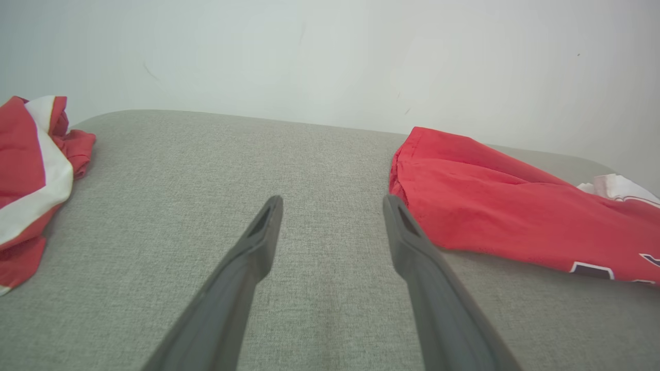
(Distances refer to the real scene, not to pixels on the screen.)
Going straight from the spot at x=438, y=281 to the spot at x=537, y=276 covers 22.0 cm.
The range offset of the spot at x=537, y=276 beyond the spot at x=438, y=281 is 14.8 cm.
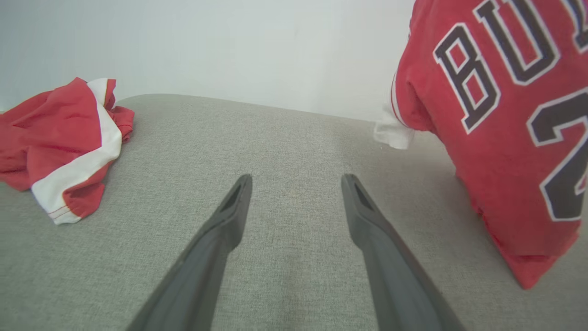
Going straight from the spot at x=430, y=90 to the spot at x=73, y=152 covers 36.3 cm.
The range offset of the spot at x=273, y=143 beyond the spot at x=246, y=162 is 4.5 cm.
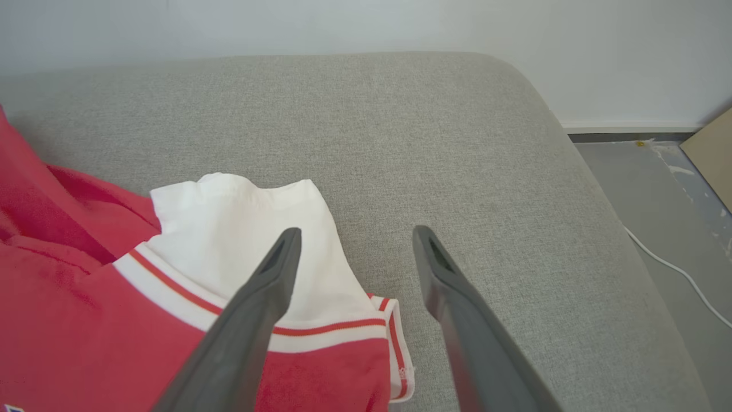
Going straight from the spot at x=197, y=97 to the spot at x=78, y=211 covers 15.5 cm.
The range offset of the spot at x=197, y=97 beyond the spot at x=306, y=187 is 5.6 cm.
